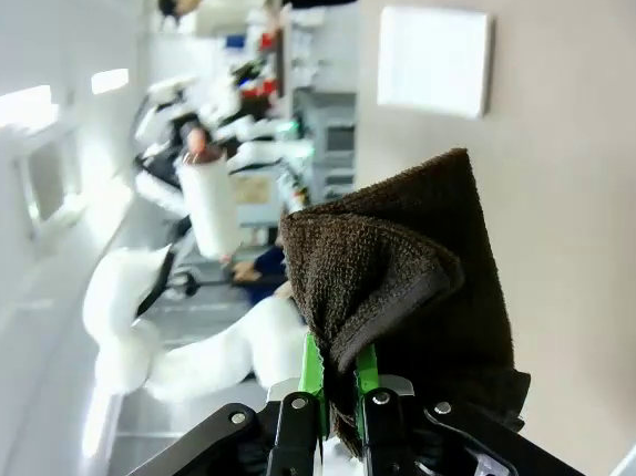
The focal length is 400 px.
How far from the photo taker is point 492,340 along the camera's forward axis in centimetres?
12.8

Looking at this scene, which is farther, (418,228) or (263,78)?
(263,78)

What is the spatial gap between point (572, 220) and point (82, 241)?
11.555 ft

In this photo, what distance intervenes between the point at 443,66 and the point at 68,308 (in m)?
3.154

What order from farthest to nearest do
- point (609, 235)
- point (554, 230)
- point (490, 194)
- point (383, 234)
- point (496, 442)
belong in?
point (490, 194)
point (554, 230)
point (609, 235)
point (383, 234)
point (496, 442)

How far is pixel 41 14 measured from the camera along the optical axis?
6.888 feet

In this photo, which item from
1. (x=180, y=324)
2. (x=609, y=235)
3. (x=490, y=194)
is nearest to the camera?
(x=609, y=235)

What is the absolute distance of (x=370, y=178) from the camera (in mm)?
770

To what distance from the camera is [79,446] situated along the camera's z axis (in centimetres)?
235.2

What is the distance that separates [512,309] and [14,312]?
2617 millimetres

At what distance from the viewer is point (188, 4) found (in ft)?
6.315

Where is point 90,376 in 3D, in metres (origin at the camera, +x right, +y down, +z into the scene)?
(-1.882, 1.142, 2.823)

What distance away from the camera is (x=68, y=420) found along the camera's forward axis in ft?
7.563

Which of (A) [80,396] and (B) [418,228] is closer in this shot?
(B) [418,228]

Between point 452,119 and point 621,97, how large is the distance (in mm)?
246

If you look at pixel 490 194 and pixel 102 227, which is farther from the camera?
pixel 102 227

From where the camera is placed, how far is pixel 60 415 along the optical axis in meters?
2.223

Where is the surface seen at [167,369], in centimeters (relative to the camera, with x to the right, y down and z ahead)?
(-31.2, 27.1, 76.7)

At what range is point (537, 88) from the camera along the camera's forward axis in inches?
11.27

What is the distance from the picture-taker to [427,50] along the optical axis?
36.5 centimetres

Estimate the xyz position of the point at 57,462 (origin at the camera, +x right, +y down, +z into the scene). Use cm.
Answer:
(-175.6, 149.5, 199.0)

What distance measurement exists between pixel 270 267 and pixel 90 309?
2.320m
